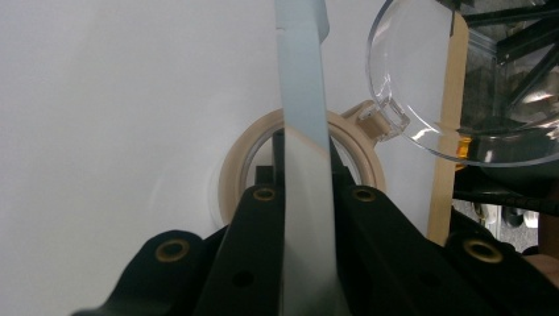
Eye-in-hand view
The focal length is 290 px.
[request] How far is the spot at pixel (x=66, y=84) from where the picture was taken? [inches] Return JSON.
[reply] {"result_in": 7.4}
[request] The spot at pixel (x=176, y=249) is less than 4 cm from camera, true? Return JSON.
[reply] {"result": false}
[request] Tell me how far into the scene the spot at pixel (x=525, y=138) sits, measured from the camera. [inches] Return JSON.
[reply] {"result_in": 4.2}
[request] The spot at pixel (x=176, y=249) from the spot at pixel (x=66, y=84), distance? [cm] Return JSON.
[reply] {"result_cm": 18.7}
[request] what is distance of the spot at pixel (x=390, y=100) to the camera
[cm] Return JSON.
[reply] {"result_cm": 12.8}
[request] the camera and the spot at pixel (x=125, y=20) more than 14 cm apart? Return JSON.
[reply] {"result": true}
